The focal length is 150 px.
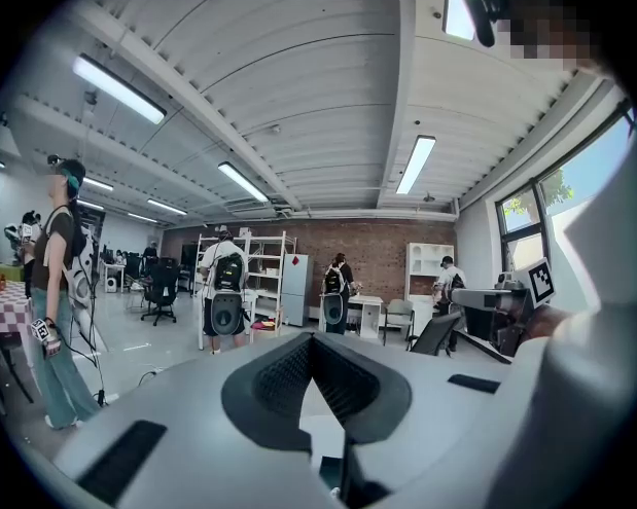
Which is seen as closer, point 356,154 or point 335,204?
point 356,154

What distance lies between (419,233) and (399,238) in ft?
1.578

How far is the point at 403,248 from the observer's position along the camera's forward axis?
127.35 inches

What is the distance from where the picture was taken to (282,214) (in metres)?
3.829

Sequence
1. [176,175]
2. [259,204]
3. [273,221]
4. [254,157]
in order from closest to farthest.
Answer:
1. [254,157]
2. [176,175]
3. [259,204]
4. [273,221]

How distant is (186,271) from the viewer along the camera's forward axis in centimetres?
424.2

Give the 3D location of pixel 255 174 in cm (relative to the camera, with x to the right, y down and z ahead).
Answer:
(-114.7, -148.7, 255.9)

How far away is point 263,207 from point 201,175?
1.545m

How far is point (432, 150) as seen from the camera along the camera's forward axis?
162.9 cm

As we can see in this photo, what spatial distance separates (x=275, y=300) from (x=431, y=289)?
359.8 cm

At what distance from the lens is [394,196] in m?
3.051

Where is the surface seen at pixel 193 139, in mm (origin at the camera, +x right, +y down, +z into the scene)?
(-1750, -1654, 1529)

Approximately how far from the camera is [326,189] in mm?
2969

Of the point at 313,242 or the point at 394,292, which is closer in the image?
the point at 394,292

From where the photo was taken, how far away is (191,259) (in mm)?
4202

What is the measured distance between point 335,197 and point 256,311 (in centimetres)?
316.1

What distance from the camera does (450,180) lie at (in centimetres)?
213.7

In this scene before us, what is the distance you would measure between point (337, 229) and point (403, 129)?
2470mm

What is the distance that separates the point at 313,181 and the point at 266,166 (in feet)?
3.048

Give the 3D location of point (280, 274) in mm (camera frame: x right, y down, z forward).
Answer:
(-784, 404, 3126)

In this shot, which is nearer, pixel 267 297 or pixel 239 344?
pixel 239 344

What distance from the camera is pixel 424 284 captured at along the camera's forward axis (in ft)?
9.663

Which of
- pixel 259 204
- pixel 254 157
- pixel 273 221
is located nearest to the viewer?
pixel 254 157
